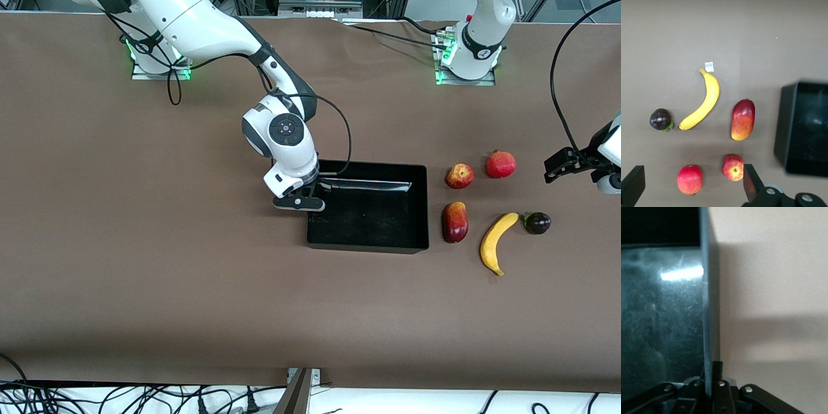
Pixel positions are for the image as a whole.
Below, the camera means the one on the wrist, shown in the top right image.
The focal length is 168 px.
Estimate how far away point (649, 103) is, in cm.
51.1
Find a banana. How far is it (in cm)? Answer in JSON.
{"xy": [710, 99], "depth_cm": 47.2}
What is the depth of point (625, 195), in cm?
11.6
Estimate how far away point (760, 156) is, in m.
0.52
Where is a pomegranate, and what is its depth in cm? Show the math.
Position in the image: (690, 178)
Opposite edges: (676, 179), (703, 179)
Size in pixels = 703 - 676 = 27 px
Physical size ≈ 7.5 cm
Depth = focal length · physical size / size in pixels = 168 · 7.5 / 27 = 46.7 cm
